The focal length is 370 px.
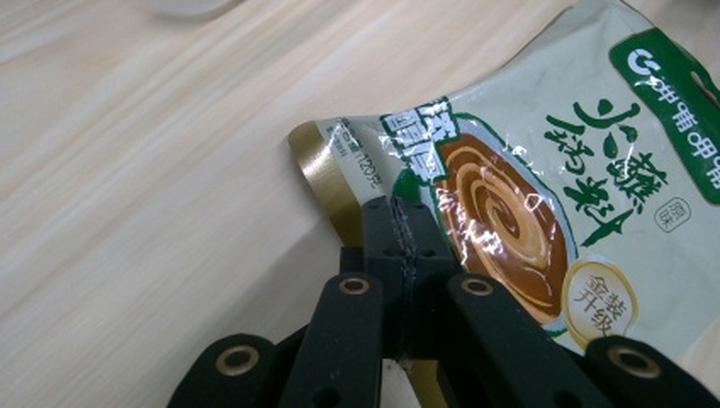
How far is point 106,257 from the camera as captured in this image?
109 millimetres

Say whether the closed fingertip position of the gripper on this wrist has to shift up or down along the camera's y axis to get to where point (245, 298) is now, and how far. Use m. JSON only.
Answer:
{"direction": "down", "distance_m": 0.021}

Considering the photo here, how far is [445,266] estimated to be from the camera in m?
0.079

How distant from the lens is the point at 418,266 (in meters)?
0.079

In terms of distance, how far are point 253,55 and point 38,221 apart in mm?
88

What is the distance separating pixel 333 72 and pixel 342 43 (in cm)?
1.5

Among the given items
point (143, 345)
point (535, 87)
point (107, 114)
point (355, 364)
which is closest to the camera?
point (355, 364)

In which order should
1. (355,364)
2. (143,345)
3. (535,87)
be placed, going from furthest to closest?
(535,87) > (143,345) > (355,364)

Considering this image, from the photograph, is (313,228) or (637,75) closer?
(313,228)

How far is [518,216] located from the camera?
127mm

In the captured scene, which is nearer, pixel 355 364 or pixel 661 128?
pixel 355 364

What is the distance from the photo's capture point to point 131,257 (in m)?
0.110

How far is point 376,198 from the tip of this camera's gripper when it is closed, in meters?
0.017

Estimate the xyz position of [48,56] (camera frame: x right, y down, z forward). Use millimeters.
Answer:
(-108, -51, 126)

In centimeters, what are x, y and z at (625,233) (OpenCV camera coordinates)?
(9.6, 1.1, 13.2)

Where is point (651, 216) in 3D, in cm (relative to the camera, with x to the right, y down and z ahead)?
(10.7, 0.5, 13.5)

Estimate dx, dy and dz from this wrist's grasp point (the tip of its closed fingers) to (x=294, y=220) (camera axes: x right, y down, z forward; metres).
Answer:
(-0.031, -0.002, 0.007)

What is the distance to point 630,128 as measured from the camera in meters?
0.140

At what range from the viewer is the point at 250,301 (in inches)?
4.36

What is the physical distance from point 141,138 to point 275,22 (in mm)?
68

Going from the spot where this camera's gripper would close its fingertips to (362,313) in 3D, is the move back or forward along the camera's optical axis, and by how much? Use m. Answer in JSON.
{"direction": "back", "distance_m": 0.049}

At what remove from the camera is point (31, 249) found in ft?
0.350

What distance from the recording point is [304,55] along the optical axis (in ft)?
0.467

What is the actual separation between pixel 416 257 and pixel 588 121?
0.105 metres

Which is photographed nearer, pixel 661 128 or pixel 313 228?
pixel 313 228

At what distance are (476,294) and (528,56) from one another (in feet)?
0.395
